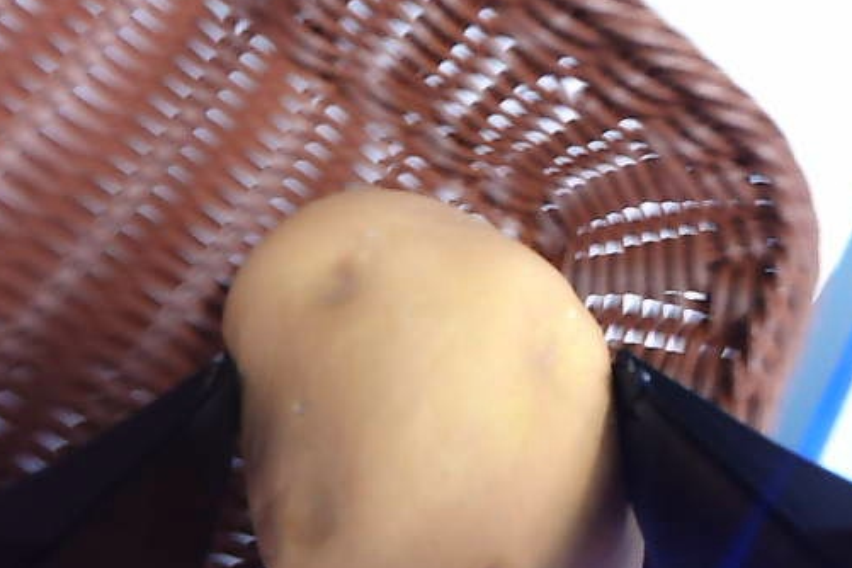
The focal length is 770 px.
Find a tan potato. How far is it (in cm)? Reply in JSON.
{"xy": [422, 410], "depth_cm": 10.9}
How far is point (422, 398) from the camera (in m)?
0.110
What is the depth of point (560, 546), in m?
0.112
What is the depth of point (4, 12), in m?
0.189
